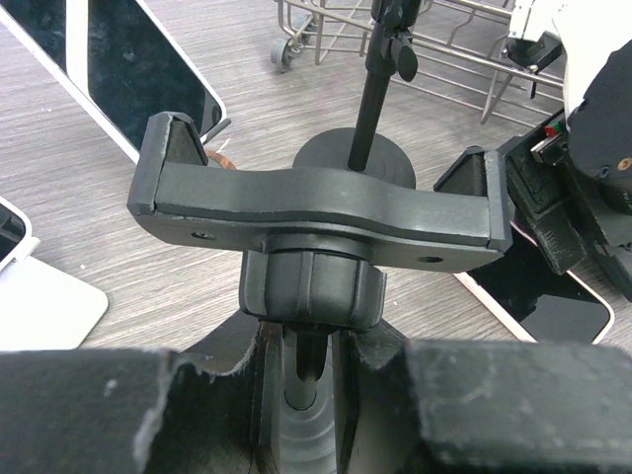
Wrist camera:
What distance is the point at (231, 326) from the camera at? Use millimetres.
95 millimetres
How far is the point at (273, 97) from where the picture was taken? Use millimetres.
408 millimetres
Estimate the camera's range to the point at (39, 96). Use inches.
15.1 inches
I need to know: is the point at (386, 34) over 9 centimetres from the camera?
yes
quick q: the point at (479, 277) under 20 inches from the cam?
yes
